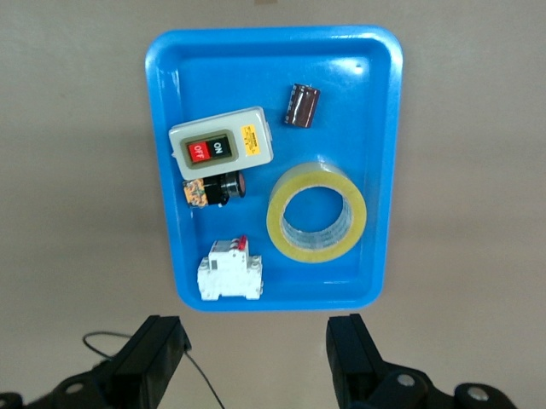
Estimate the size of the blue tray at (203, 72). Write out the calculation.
Physical size ≈ 32.9 cm
Opposite edges: (273, 28), (279, 309)
Size in pixels = √((279 - 273)² + (309 - 28)²) = 281 px
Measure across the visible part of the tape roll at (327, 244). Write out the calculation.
Physical size ≈ 11.0 cm
Opposite edges: (269, 204), (365, 222)
Size in pixels = √((365 - 269)² + (222 - 204)²) = 98 px
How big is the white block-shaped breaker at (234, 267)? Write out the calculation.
Physical size ≈ 7.8 cm
Opposite edges: (198, 269), (261, 267)
Size in pixels = √((261 - 198)² + (269 - 267)²) = 63 px
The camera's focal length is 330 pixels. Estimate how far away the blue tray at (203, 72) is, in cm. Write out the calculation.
Depth = focal length × physical size / size in pixels = 330 × 32.9 / 281 = 38.6 cm
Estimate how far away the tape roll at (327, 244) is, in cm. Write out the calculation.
Depth = focal length × physical size / size in pixels = 330 × 11.0 / 98 = 37.0 cm
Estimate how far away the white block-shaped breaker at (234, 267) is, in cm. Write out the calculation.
Depth = focal length × physical size / size in pixels = 330 × 7.8 / 63 = 40.9 cm
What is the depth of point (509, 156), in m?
0.394
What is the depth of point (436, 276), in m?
0.450
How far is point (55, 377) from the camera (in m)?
0.511
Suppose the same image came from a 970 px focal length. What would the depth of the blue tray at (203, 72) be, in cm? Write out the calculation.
Depth = focal length × physical size / size in pixels = 970 × 32.9 / 281 = 113.6 cm
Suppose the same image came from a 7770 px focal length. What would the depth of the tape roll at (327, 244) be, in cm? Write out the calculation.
Depth = focal length × physical size / size in pixels = 7770 × 11.0 / 98 = 872.1 cm
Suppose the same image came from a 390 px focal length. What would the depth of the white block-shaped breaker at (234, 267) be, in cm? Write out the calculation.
Depth = focal length × physical size / size in pixels = 390 × 7.8 / 63 = 48.3 cm
